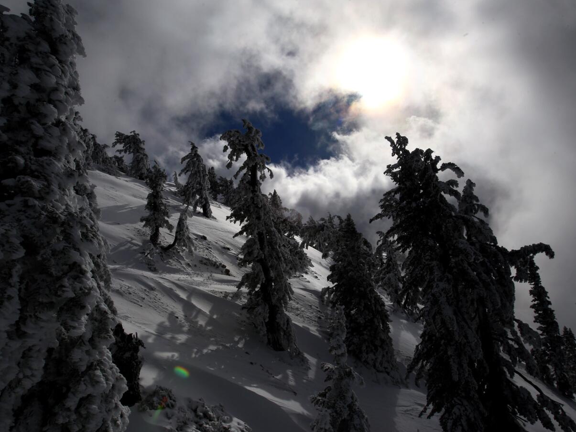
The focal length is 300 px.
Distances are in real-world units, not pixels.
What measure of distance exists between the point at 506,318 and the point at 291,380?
31.3 ft

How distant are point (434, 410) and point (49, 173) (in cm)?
1251

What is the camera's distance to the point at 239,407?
997 cm

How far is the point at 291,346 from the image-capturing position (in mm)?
16683

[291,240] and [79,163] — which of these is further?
[291,240]

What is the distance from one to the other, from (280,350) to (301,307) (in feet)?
29.1

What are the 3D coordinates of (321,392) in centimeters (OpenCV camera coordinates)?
(102, 539, 912)

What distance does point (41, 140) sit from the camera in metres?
5.15

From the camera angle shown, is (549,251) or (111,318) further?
(549,251)

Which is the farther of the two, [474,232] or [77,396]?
[474,232]

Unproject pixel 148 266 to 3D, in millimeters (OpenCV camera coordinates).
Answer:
(-10655, 3894, 22305)

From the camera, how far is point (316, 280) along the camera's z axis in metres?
39.5

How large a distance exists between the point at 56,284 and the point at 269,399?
929cm

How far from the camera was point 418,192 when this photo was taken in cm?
1129

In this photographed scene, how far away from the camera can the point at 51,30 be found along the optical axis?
5713mm

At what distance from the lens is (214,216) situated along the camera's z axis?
47.8 metres

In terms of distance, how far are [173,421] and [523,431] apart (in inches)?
396

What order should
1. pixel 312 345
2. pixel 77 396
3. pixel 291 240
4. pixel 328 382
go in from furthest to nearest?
pixel 291 240
pixel 312 345
pixel 328 382
pixel 77 396

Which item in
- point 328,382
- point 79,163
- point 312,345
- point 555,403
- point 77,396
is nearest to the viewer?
point 77,396

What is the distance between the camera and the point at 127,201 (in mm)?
35343

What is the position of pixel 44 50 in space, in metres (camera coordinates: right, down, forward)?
(-4.61, -3.12, 5.51)

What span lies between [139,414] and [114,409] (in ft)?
10.3

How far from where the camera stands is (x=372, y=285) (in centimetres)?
2132
